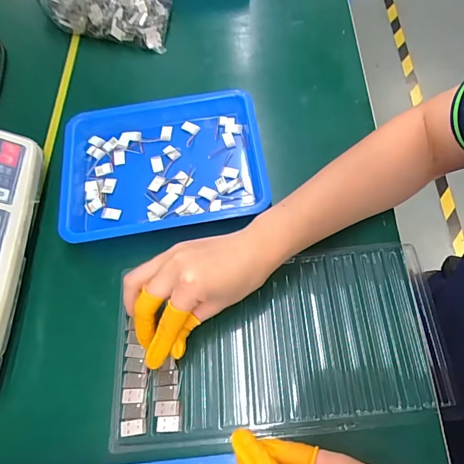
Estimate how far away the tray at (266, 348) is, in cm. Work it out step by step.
Edge pixels: (115, 381), (437, 326)
True span ≈ 29.8 cm
Span in pixels = √((437 - 115)² + (381 - 326)²) = 327 px
Focal length ≈ 370 px
Distance = focal length × true span / span in pixels = 370 × 29.8 / 327 = 33.7 cm
